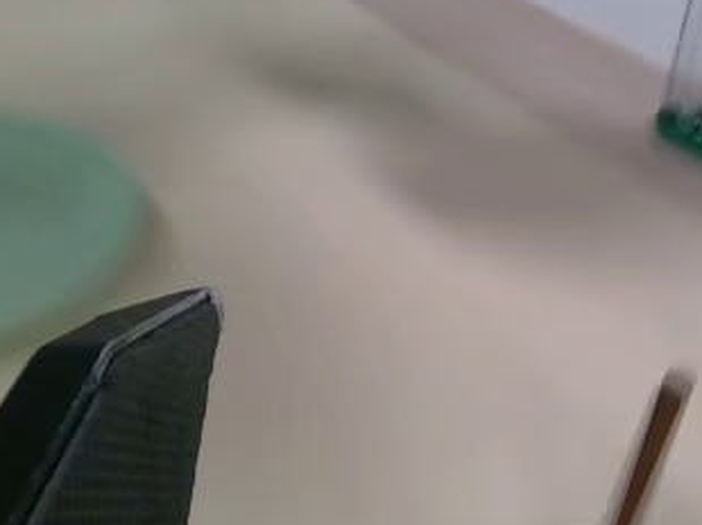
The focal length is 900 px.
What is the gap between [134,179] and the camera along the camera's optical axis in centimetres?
43.5

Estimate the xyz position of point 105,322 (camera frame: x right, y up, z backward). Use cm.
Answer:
(-2.2, -0.5, -8.3)

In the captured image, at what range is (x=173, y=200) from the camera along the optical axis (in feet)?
1.467

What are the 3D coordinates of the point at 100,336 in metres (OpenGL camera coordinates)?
(-0.021, -0.006, -0.079)

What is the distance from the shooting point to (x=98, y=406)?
72 mm

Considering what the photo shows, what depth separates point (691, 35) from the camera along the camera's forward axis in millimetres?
606

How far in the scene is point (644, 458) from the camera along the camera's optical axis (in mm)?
227

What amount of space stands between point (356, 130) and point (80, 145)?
170 millimetres

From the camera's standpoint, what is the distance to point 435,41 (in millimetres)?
726

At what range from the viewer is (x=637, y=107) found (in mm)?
651

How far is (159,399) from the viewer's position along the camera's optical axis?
8.3 cm

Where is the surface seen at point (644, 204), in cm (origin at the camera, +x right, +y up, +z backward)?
(17.4, 3.4, -51.5)

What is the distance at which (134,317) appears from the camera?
0.085 m
